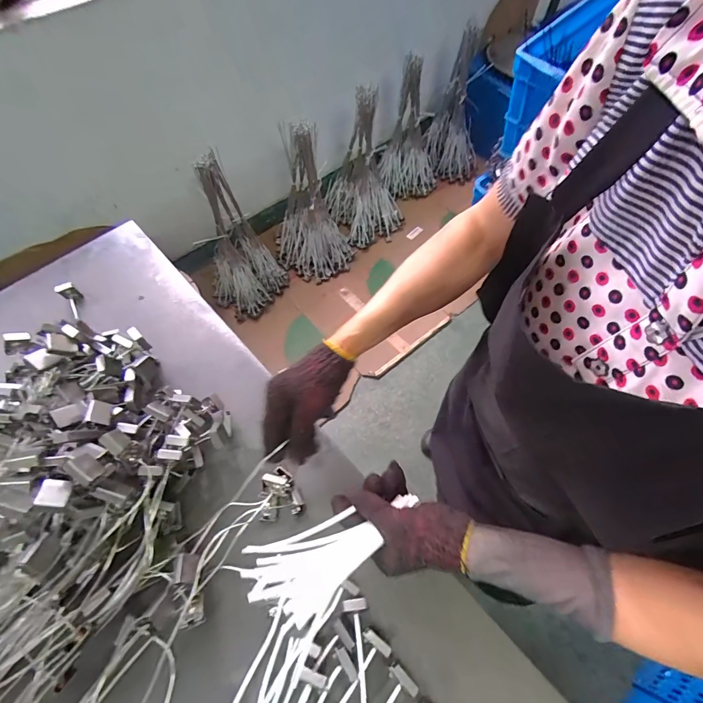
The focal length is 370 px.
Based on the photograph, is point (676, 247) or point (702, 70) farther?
point (676, 247)

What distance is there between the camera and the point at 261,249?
5.073 ft

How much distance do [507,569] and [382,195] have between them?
1587 mm

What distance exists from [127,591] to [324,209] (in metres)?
1.588

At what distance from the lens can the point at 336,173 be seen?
1.656m

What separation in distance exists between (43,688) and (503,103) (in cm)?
221.2

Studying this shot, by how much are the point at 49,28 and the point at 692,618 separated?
1.553 meters

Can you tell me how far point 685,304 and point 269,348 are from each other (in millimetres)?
1431

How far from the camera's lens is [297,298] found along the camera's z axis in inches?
63.82

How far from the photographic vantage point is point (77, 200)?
1243mm

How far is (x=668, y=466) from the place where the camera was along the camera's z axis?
220 mm

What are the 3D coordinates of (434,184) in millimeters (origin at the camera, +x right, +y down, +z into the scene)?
(407, -820, 1835)

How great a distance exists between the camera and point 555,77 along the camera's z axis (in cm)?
94.6

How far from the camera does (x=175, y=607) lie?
44.3cm

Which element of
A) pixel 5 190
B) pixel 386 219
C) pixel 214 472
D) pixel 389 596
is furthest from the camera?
pixel 386 219

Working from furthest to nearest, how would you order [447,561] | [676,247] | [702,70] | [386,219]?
[386,219], [447,561], [676,247], [702,70]

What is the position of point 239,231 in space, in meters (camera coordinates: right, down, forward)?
(-0.460, -0.493, 1.538)

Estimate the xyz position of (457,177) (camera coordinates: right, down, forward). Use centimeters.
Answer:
(52.3, -85.8, 184.3)

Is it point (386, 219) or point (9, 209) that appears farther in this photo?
point (386, 219)

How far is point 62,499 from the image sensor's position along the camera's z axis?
1.271ft

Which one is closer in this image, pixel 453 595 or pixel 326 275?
pixel 453 595

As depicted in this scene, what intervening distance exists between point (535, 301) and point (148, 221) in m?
1.562

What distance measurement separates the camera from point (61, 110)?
3.426 feet
